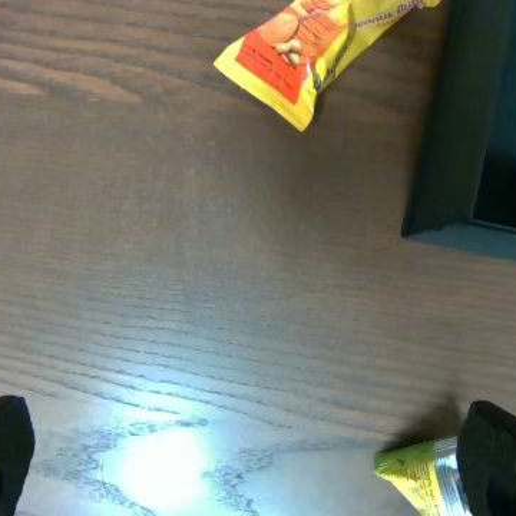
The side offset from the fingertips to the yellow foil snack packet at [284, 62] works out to 23 millimeters to the right.
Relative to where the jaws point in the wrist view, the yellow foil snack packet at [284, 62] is 57 millimeters up.
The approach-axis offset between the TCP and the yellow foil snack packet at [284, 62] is 198 millimeters.
